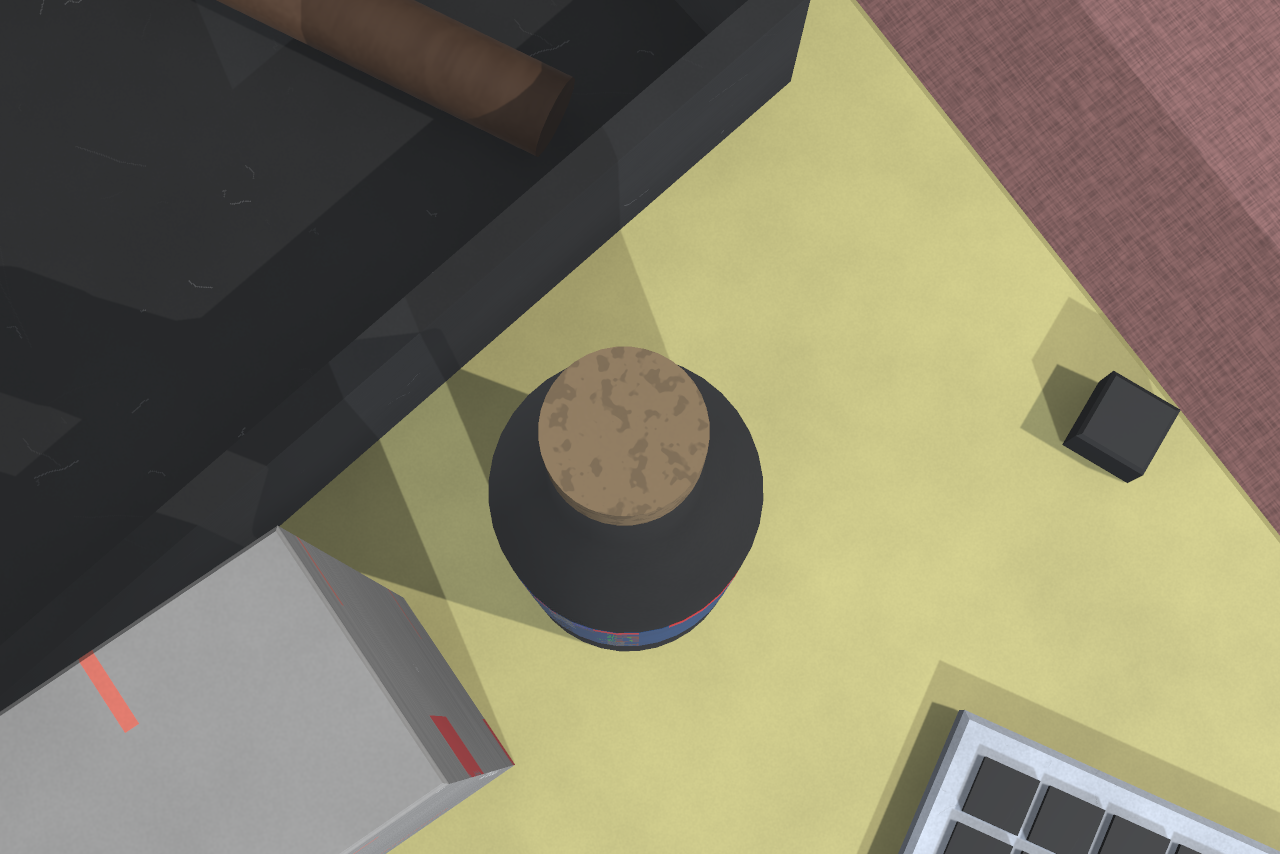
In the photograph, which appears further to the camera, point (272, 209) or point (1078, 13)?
point (1078, 13)

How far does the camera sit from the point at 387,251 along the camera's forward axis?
1.999 ft

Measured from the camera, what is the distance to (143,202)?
2.005 feet

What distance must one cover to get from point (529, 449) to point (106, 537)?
0.673 ft

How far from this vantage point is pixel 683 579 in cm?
44.4

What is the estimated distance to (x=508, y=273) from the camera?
0.552m

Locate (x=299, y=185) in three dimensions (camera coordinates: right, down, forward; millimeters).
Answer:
(-98, -69, 612)

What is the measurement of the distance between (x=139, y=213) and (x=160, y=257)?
14 millimetres

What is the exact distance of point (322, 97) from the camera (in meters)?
0.616

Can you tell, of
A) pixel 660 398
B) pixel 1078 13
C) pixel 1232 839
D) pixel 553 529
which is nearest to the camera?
pixel 660 398

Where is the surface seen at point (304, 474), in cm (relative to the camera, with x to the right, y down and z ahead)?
(-9.0, 1.3, 56.9)

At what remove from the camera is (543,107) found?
0.589m

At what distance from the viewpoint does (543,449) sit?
0.371 metres

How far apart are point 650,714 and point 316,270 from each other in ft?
0.518

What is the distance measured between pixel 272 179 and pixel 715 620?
0.587ft

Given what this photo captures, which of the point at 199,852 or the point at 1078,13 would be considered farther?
the point at 1078,13

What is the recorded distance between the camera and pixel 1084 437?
23.00 inches
